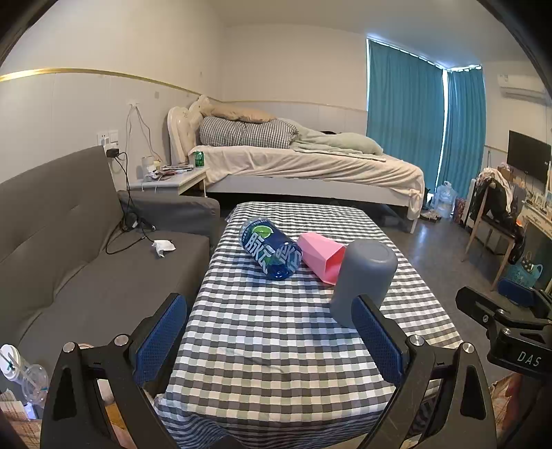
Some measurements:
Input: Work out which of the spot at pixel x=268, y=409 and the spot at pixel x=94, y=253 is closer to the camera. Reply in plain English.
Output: The spot at pixel x=268, y=409, by the look of it.
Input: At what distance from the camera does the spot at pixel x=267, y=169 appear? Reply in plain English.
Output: Estimated at 5.1 feet.
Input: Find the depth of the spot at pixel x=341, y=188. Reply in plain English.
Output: Maybe 5.0 feet.
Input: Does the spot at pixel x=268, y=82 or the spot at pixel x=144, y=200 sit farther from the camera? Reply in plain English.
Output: It's the spot at pixel x=268, y=82.
